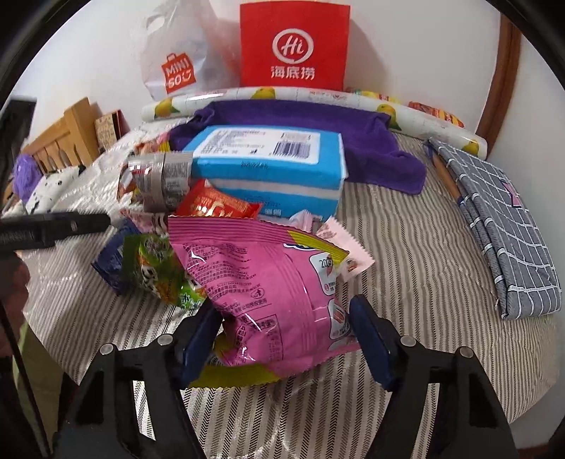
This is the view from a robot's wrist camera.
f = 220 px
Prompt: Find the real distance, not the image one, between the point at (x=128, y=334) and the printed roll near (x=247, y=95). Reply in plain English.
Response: The direct distance between the point at (x=128, y=334) and the printed roll near (x=247, y=95) works out to 442 mm.

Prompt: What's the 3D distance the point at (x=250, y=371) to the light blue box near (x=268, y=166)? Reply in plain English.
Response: Straight-line distance, the point at (x=250, y=371) to the light blue box near (x=268, y=166): 145 mm.

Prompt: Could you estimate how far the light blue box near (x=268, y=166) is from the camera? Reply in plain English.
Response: The camera's distance to the light blue box near (x=268, y=166) comes out to 167 mm.

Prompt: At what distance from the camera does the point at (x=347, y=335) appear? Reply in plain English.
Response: By my estimate, the point at (x=347, y=335) is 101 mm from the camera.

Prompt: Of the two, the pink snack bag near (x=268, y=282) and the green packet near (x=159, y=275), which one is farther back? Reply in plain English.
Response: Between the green packet near (x=159, y=275) and the pink snack bag near (x=268, y=282), the one that lies farther from the camera is the green packet.

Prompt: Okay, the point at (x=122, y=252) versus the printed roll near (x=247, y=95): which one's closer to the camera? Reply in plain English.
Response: Checking the point at (x=122, y=252) against the printed roll near (x=247, y=95), the one with less depth is the point at (x=122, y=252).

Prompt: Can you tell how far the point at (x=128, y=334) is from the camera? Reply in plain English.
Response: Relative to the camera, the point at (x=128, y=334) sits at a depth of 126 mm.

